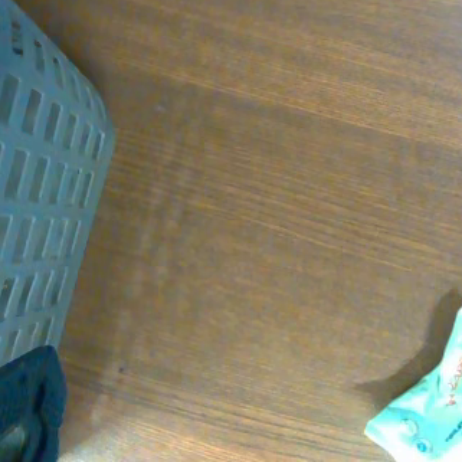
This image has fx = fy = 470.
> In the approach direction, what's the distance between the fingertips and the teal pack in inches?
Approx. 6.6 inches.
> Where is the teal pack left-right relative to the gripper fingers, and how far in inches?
Right 4.4 inches.
